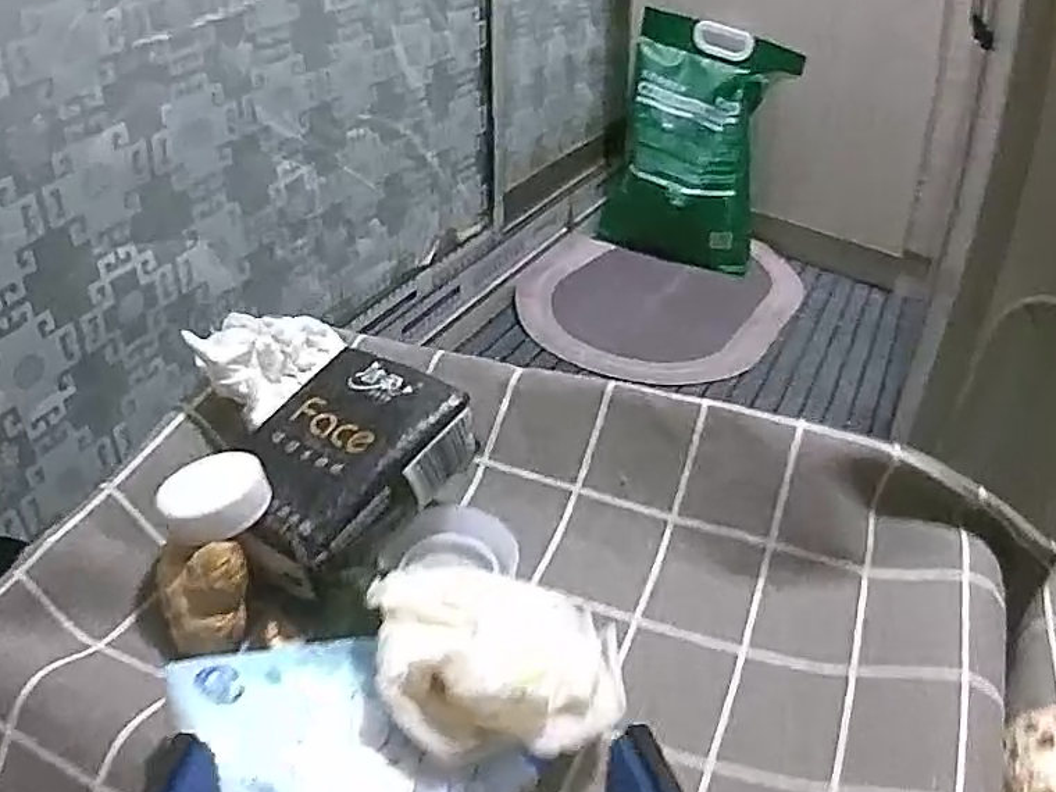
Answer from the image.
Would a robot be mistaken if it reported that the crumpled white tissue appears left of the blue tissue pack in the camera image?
yes
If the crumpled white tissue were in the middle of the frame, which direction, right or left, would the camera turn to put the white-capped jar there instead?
left
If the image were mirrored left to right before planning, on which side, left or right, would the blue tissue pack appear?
right
